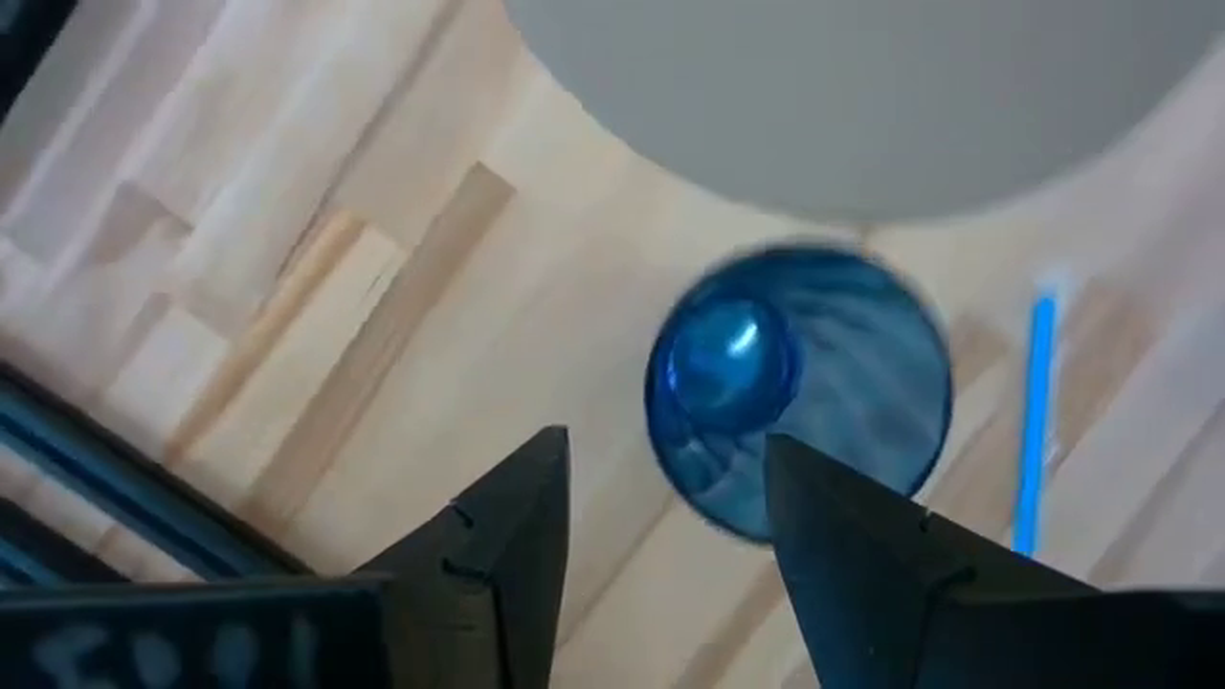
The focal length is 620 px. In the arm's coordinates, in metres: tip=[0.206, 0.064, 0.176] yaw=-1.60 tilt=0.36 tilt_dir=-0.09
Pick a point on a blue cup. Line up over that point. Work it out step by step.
Blue cup: at (779, 347)
Where the gripper would land: (633, 396)
Error right in the picture ≈ 0.064 m
Error up in the picture ≈ 0.022 m
Picture right, in the arm's axes = (cos(yaw), sin(yaw)) = (cos(-1.60), sin(-1.60)) = (-0.029, -1.000)
Picture up, in the arm's axes = (-sin(yaw), cos(yaw)) = (1.000, -0.029)
Move = error right * picture right + error up * picture up = 0.064 * (-0.029, -1.000) + 0.022 * (1.000, -0.029) = (0.020, -0.065) m
Target = tip + move = (0.206, 0.064) + (0.020, -0.065) = (0.226, -0.001) m
Distance to move = sqrt(0.020^2 + (-0.065)^2) = 0.068 m
Lined up already (within 0.02 m)? 0.068 >= 0.02, so no
